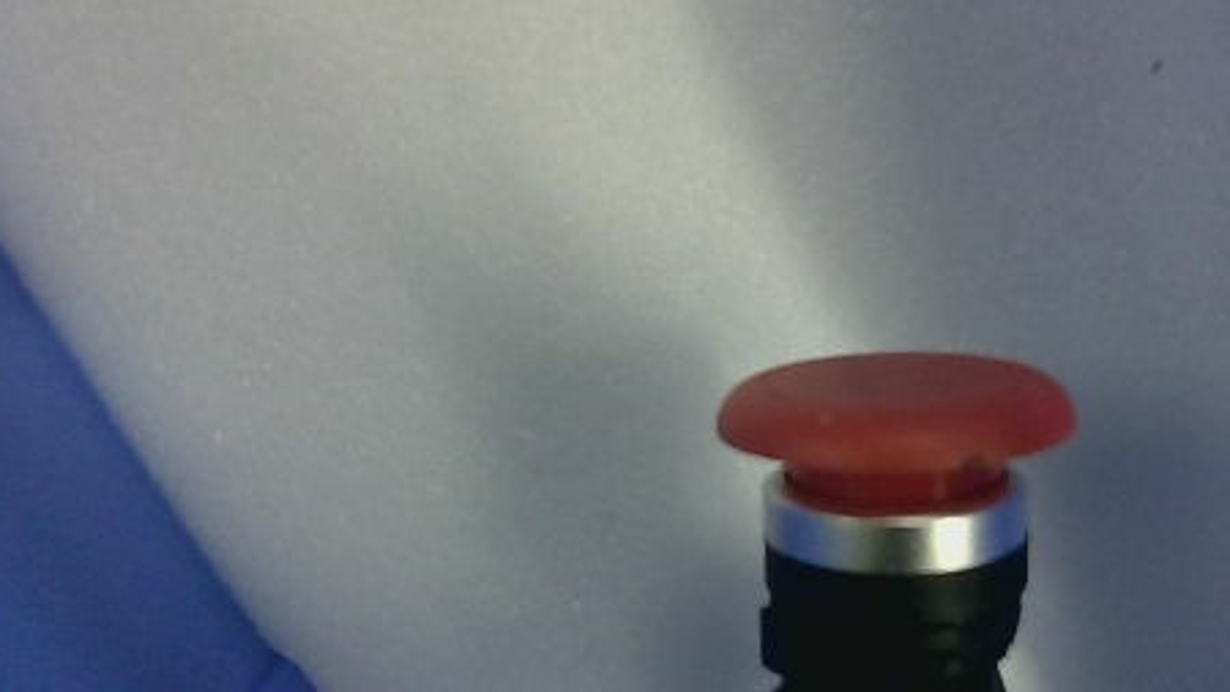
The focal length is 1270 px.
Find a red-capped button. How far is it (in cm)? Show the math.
Location: (881, 430)
Endpoints: (720, 433), (1070, 433)
Apparent span = 1070 - 720 = 350 px
True span: about 4.0 cm
Depth = focal length * true span / apparent span = 1270 * 4.0 / 350 = 14.5 cm
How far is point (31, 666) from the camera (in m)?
0.144
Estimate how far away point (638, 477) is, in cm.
18.7
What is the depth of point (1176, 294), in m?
0.184
